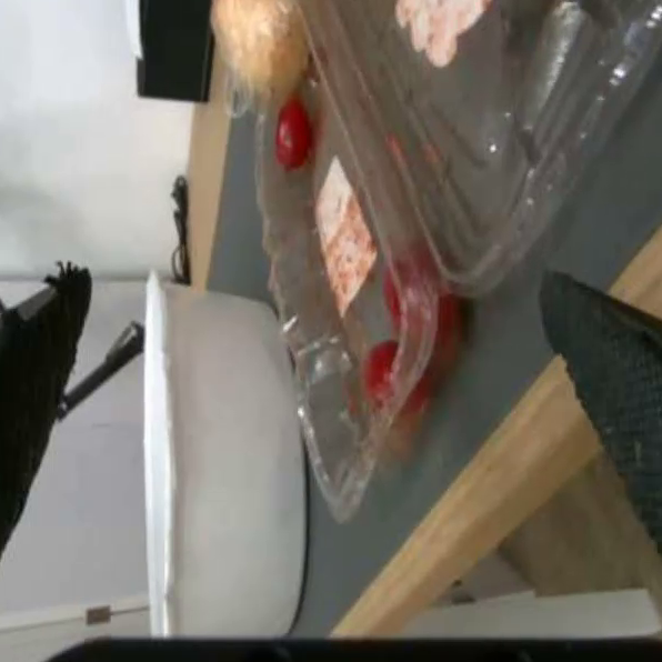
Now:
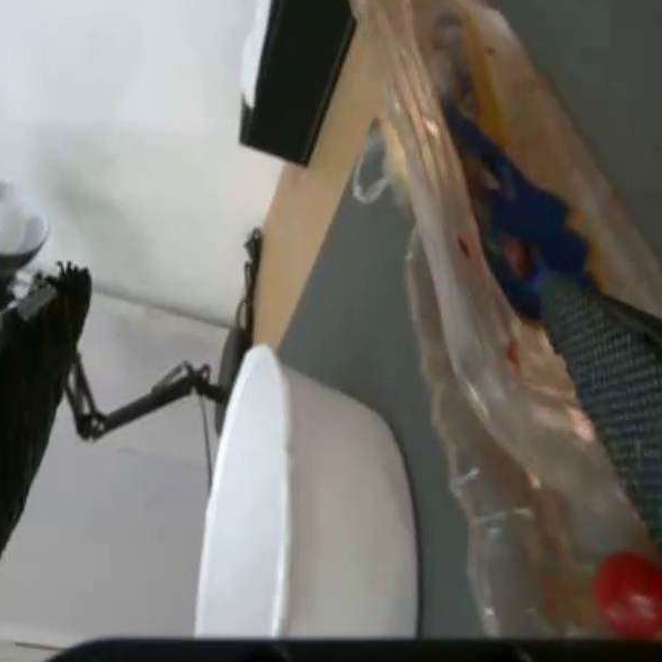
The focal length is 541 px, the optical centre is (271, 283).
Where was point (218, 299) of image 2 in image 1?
[156, 255]
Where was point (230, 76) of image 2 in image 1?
[122, 32]
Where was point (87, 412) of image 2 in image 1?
hidden
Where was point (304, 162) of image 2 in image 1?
[204, 98]
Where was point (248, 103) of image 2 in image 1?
[138, 56]
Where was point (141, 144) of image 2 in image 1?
[50, 124]
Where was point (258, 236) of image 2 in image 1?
[182, 182]
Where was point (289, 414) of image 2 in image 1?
[165, 320]
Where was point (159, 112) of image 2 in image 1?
[61, 87]
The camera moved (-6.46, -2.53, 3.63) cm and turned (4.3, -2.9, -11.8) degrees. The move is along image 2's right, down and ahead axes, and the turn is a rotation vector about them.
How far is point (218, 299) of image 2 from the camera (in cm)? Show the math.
Match in image 1: (156, 255)
Lens distortion: small
Without the rotation = (156, 255) rotated by (-4.3, 2.9, 11.8) degrees = (188, 276)
Disparity in x = 188 - 218 = -30 px
Pixels from centre = 188 - 271 = -83 px
Depth = (focal length × move right - pixels from centre × move ahead) / disparity = (541 × (-6.46) - (-83) × 3.63) / (-30) = (-3494.86 - (-301.29)) / (-30) = -3193.57 / (-30) = 106.5 cm
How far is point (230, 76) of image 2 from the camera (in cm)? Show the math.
Match in image 1: (122, 32)
Lens distortion: small, but non-square pixels can throw off triangulation
Depth by eye ≈ 80.0 cm
